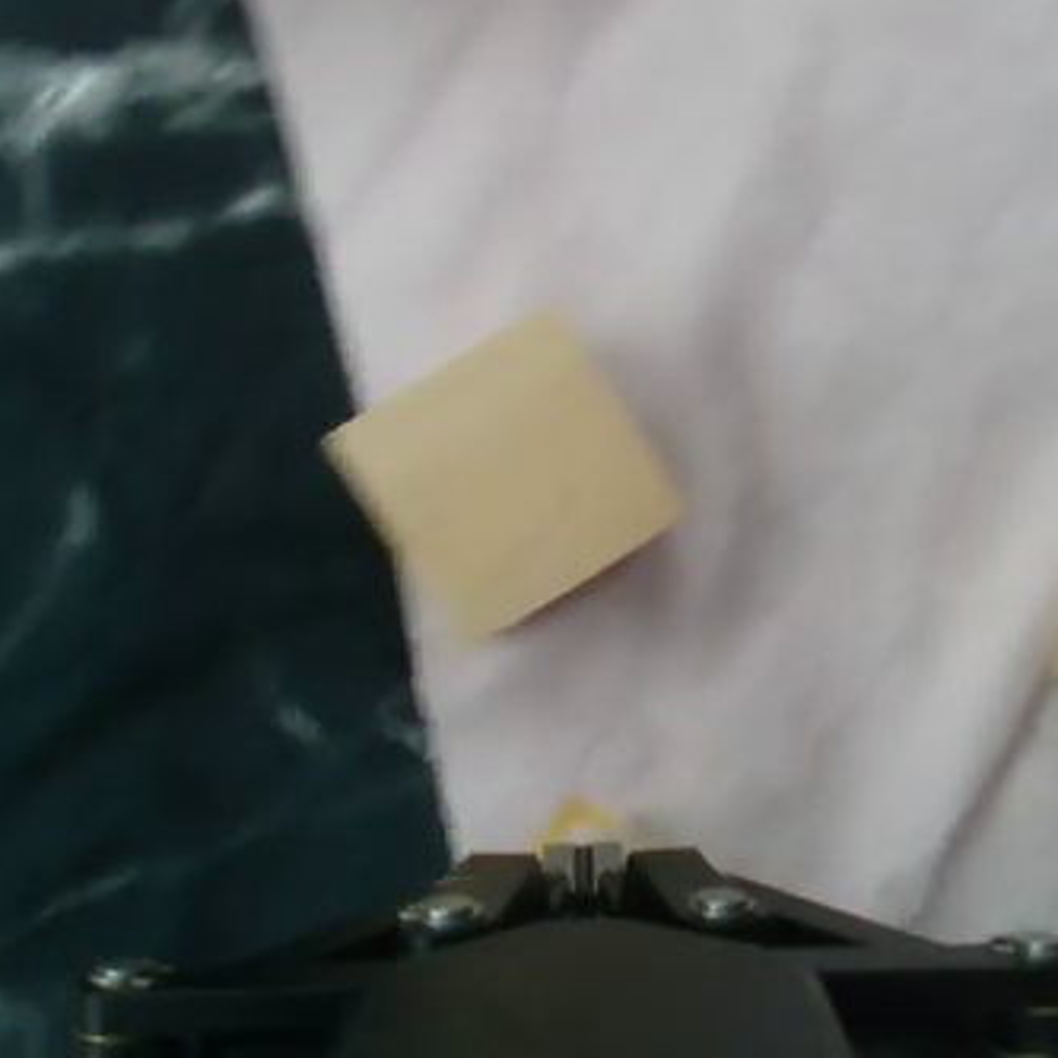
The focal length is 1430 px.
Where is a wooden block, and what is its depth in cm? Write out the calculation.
Pixel: (497, 465)
Endpoints: (393, 548), (622, 403)
Apparent size = sqrt((622 - 393)^2 + (548 - 403)^2) = 271 px
True size: about 6.1 cm
Depth = focal length * true size / apparent size = 1430 * 6.1 / 271 = 32.2 cm
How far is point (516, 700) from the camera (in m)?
0.377
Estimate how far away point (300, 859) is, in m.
0.373
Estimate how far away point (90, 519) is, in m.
0.375
